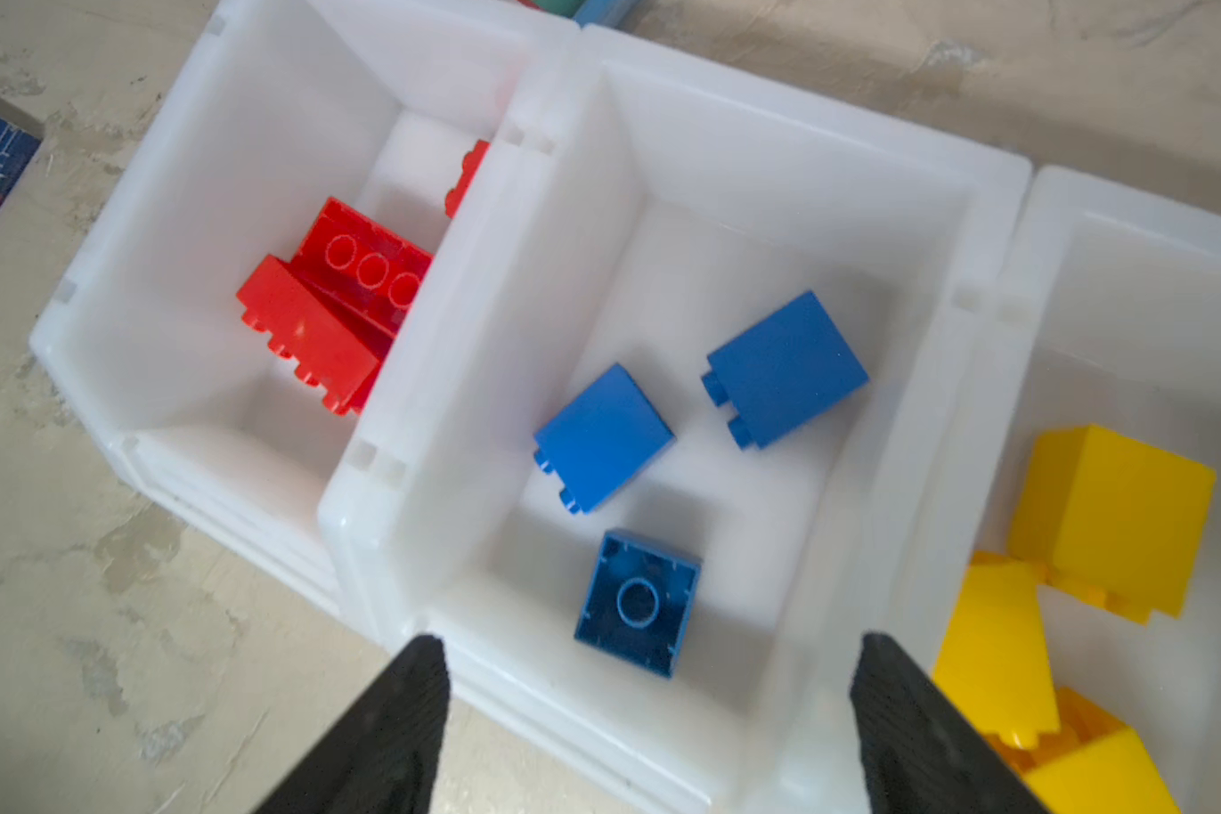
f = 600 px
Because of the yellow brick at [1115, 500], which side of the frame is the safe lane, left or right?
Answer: Left
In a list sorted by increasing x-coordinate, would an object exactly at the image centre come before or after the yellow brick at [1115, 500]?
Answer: Before
